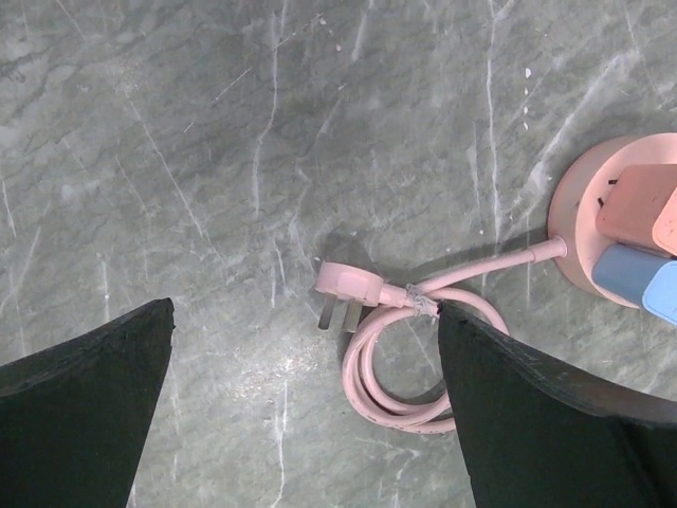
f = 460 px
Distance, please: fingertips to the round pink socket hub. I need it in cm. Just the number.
23.0
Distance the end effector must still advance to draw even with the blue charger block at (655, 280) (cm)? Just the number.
4.9
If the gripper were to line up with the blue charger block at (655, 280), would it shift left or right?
right
